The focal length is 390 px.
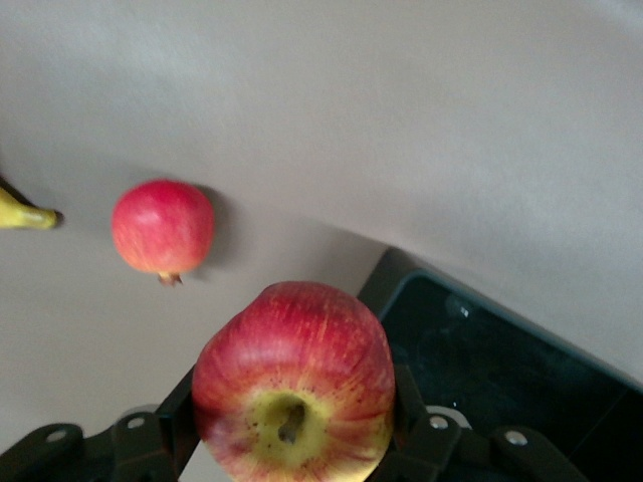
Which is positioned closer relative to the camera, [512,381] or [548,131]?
[548,131]

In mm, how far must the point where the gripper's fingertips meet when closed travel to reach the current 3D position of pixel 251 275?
214

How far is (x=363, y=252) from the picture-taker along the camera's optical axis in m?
0.36

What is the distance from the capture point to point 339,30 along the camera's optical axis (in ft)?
1.03

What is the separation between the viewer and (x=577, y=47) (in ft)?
1.04

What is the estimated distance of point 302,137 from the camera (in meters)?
0.34

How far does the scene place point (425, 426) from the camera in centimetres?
11.0

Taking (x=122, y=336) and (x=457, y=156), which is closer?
(x=457, y=156)

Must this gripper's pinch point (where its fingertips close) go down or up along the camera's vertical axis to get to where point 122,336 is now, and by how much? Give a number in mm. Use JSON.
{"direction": "down", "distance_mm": 29}

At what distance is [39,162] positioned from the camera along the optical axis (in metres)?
0.34

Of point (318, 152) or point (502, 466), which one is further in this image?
point (318, 152)

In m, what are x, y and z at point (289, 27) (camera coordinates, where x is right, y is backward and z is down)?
(-0.028, -0.313, -0.176)

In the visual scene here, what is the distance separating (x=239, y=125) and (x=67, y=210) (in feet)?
0.58

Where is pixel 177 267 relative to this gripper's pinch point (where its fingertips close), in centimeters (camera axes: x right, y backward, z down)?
(-10.4, -13.6, -4.5)

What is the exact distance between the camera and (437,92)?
1.069ft

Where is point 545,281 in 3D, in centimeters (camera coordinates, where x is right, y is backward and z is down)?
(21.1, -37.0, 3.5)

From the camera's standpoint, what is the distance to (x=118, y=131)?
334 millimetres

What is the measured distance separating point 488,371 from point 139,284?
0.36 meters

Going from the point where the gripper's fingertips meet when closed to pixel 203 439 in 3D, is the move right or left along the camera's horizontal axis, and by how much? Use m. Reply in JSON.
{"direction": "left", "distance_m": 0.029}

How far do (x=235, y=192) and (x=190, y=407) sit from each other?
238mm

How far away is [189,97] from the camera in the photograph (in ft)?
1.07

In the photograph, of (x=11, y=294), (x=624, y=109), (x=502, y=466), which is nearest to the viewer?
(x=502, y=466)

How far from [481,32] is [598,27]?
9.3 centimetres

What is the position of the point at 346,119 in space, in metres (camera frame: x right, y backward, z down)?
(0.018, -0.332, -0.107)

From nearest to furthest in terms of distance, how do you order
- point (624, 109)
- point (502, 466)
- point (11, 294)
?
point (502, 466), point (624, 109), point (11, 294)

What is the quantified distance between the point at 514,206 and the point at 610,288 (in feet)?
0.43

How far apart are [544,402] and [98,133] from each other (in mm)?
506
